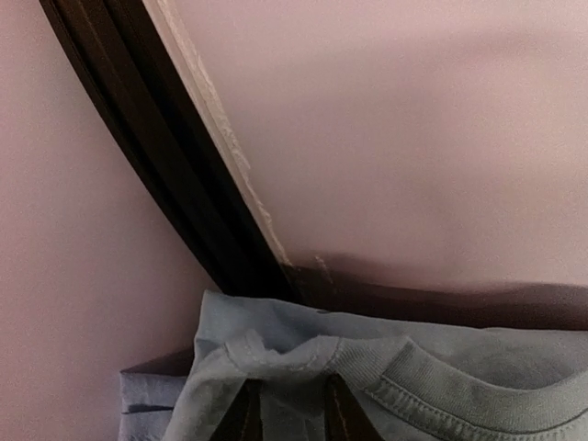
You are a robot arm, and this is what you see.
Of the surface at (175,253) and the surface at (260,136), the one sitting further away is the surface at (175,253).
The surface at (315,199) is at a depth of 15.0 cm.
From where the picture was taken, the surface at (228,322) is about 13.5 cm away.
Measured in 3D, the distance from the surface at (175,253) to the surface at (419,281) is 13.5 cm.
In camera coordinates, the surface at (481,296) has a depth of 14.2 cm.
The distance of the surface at (228,322) from the surface at (268,123) is about 8.9 cm.
The distance from the camera to the surface at (268,123) is 13.1 cm.
The image puts the surface at (419,281) at a depth of 15.6 cm.
